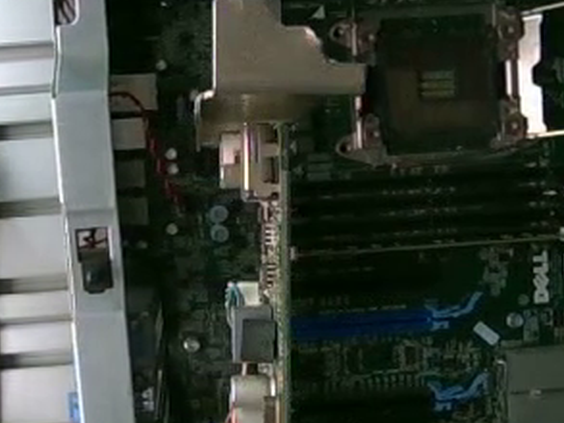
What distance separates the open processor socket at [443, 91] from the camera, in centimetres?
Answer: 39 centimetres
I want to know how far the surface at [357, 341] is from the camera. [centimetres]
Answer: 38 centimetres
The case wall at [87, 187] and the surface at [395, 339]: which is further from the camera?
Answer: the surface at [395, 339]
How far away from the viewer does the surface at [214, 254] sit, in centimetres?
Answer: 38 centimetres
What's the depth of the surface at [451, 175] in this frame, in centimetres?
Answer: 39 centimetres
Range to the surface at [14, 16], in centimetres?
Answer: 38 centimetres
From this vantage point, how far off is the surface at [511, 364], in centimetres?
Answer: 39 centimetres
